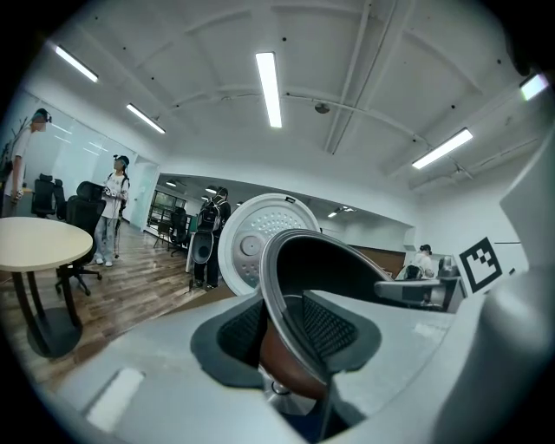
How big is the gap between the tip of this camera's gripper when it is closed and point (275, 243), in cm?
4.5

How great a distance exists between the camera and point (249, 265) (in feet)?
0.879

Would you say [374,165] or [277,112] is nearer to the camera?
[277,112]

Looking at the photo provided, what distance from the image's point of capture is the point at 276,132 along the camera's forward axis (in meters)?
2.880

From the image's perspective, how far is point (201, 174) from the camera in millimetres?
3165

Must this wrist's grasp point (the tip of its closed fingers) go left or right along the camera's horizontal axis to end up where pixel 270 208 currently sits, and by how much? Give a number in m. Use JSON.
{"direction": "left", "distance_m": 0.035}

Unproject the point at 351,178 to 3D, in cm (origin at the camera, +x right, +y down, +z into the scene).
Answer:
(165.6, -117.3, 285.3)

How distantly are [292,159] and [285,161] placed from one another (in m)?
0.183

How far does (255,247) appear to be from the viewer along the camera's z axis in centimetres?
26.7

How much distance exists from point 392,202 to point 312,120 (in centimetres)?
271.3

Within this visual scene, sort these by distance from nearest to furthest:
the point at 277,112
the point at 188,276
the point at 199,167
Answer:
the point at 277,112
the point at 188,276
the point at 199,167

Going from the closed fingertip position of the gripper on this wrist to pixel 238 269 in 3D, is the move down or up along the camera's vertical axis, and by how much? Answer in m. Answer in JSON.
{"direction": "down", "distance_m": 0.035}

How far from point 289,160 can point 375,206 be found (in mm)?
2359

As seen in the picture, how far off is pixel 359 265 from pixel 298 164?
10.545ft

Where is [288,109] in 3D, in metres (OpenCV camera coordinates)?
(0.104, -2.367, 2.124)

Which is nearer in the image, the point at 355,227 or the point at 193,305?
the point at 193,305

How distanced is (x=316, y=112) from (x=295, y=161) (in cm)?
121.1

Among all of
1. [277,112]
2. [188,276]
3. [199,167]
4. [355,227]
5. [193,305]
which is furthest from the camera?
[355,227]

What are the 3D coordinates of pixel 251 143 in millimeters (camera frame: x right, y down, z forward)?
(-848, -2198, 3066)

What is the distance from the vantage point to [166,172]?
331.4cm

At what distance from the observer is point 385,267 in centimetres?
360.4

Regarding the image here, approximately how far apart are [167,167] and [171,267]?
356.6cm

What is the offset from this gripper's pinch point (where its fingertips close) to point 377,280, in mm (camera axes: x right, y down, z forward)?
(129, 25, 48)

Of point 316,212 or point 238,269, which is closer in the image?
point 238,269

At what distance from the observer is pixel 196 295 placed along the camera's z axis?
1.467 meters

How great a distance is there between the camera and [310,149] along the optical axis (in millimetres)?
2957

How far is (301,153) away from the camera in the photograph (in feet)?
9.755
